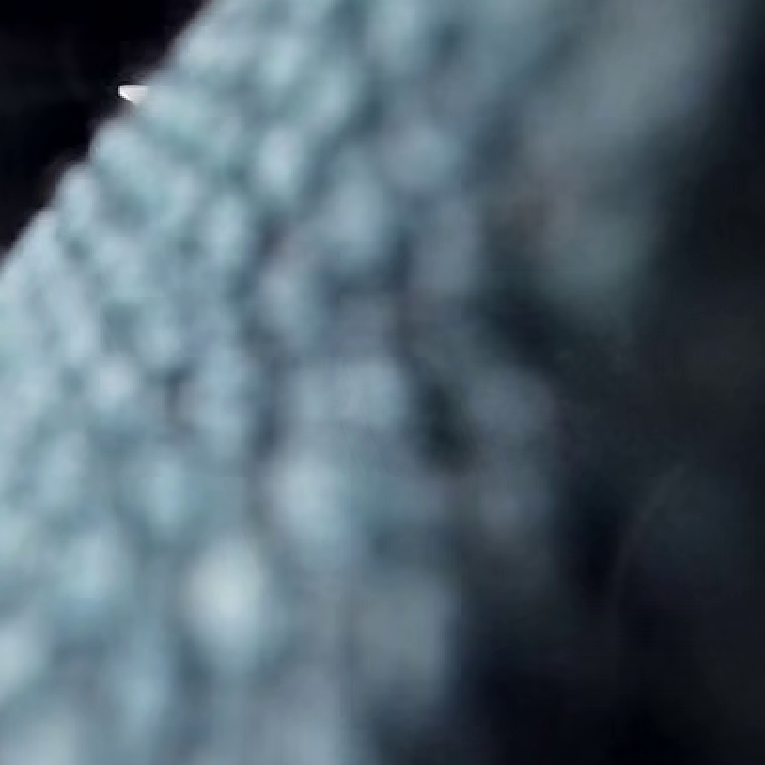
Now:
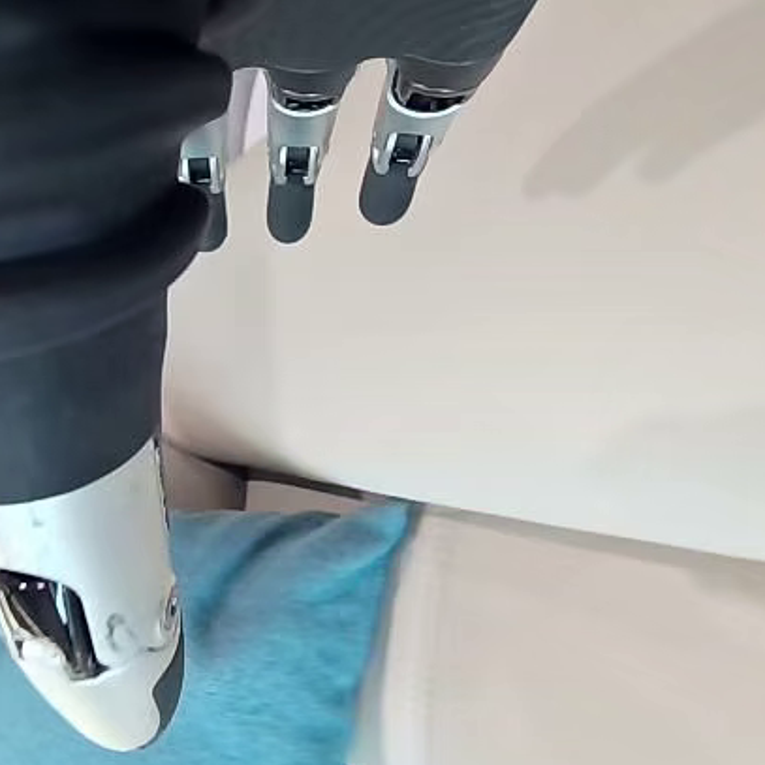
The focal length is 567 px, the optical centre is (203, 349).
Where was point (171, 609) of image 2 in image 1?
moved
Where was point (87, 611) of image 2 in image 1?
moved
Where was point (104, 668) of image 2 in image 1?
moved
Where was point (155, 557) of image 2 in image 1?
moved
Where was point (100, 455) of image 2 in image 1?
on the gripper
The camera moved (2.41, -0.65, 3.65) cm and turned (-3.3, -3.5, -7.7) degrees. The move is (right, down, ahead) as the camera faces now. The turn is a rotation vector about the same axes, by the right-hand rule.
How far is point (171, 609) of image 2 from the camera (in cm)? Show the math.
Match in image 1: it moved, so can't triangulate
Depth by eye ≈ 8.0 cm
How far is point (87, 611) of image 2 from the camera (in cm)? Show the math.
Match in image 1: it moved, so can't triangulate
Depth by eye ≈ 7.0 cm
